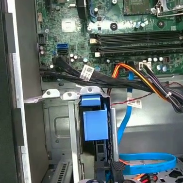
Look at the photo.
The camera sees the point at x=46, y=98 at a depth of 17 cm.
From the point at x=12, y=58 to the point at x=18, y=157 it is 8 cm.
The point at x=180, y=125 and the point at x=46, y=98 are 25 cm apart.
The distance from the camera to the point at x=12, y=58 is 16 cm.
In camera coordinates, the point at x=18, y=157 has a depth of 16 cm.
The depth of the point at x=77, y=137 is 17 cm.
The range from the camera to the point at x=173, y=36 is 30 cm.
Relative to the camera, the point at x=180, y=125 sits at a depth of 33 cm.
